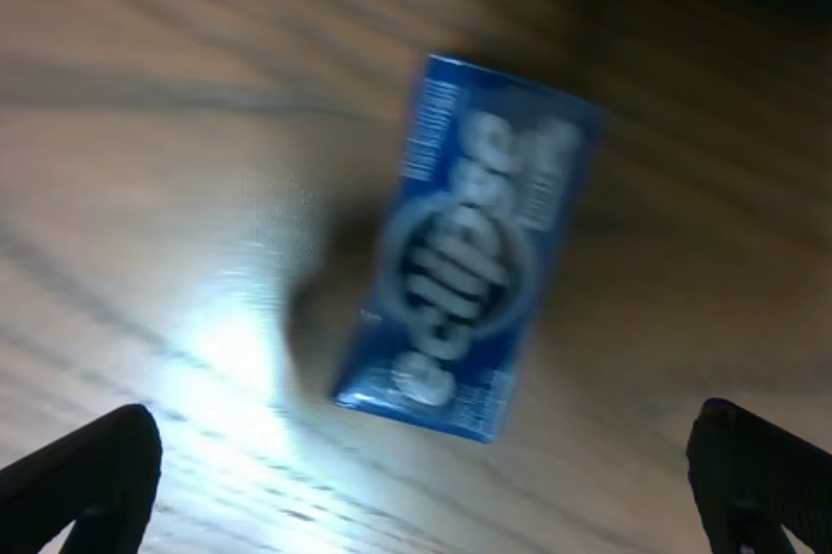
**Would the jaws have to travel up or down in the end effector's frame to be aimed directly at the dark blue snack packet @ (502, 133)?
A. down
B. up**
B. up

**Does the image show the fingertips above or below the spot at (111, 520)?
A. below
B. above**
B. above

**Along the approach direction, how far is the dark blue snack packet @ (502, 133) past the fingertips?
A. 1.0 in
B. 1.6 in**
B. 1.6 in

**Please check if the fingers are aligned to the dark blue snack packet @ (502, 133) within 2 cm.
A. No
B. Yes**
A. No

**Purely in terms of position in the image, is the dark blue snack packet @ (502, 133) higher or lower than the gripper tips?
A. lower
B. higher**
B. higher

